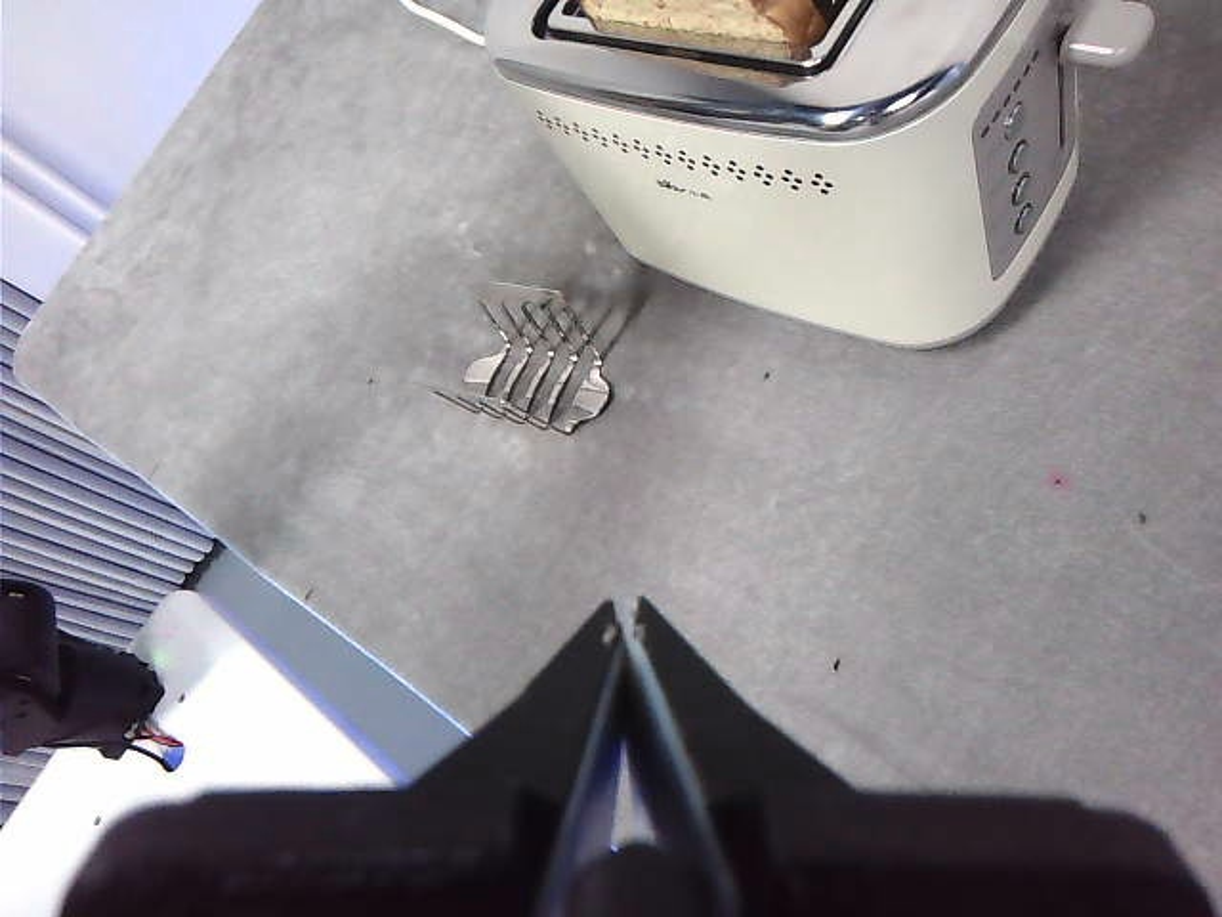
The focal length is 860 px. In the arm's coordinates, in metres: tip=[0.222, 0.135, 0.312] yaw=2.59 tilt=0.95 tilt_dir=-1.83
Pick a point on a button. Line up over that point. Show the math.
Button: pixel (1016, 115)
Where the gripper would land: (888, 853)
Gap right in the picture ≈ 0.100 m
Gap up in the picture ≈ 0.244 m
Picture right, in the arm's axes = (cos(yaw), sin(yaw)) = (cos(2.59), sin(2.59)) = (-0.852, 0.524)
Picture up, in the arm's axes = (-sin(yaw), cos(yaw)) = (-0.524, -0.852)
Move = gap right * picture right + gap up * picture up = 0.100 * (-0.852, 0.524) + 0.244 * (-0.524, -0.852) = (-0.213, -0.155) m
Goal = tip + move = (0.222, 0.135) + (-0.213, -0.155) = (0.009, -0.020) m
Length of the move = sqrt((-0.213)^2 + (-0.155)^2) = 0.263 m
Lined up before moving (within 0.02 m)? 0.263 >= 0.02, so no
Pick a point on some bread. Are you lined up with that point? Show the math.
Bread: pixel (757, 39)
Where the gripper would land: (888, 853)
Gap right in the picture ≈ 0.013 m, ignoring height (the point only appears left of the landing spot because of the viewpoint)
Gap up in the picture ≈ 0.262 m
Picture right, in the arm's axes = (cos(yaw), sin(yaw)) = (cos(2.59), sin(2.59)) = (-0.852, 0.524)
Picture up, in the arm's axes = (-sin(yaw), cos(yaw)) = (-0.524, -0.852)
Move = gap right * picture right + gap up * picture up = 0.013 * (-0.852, 0.524) + 0.262 * (-0.524, -0.852) = (-0.148, -0.216) m
Goal = tip + move = (0.222, 0.135) + (-0.148, -0.216) = (0.074, -0.081) m
Length of the move = sqrt((-0.148)^2 + (-0.216)^2) = 0.262 m
Lined up (within 0.02 m)? 0.262 >= 0.02, so no
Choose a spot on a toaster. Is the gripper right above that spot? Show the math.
Toaster: pixel (871, 186)
Where the gripper would land: (888, 853)
Gap right in the picture ≈ 0.043 m
Gap up in the picture ≈ 0.216 m
Picture right, in the arm's axes = (cos(yaw), sin(yaw)) = (cos(2.59), sin(2.59)) = (-0.852, 0.524)
Picture up, in the arm's axes = (-sin(yaw), cos(yaw)) = (-0.524, -0.852)
Move = gap right * picture right + gap up * picture up = 0.043 * (-0.852, 0.524) + 0.216 * (-0.524, -0.852) = (-0.150, -0.162) m
Goal = tip + move = (0.222, 0.135) + (-0.150, -0.162) = (0.072, -0.027) m
Length of the move = sqrt((-0.150)^2 + (-0.162)^2) = 0.221 m
Lined up (within 0.02 m)? 0.221 >= 0.02, so no
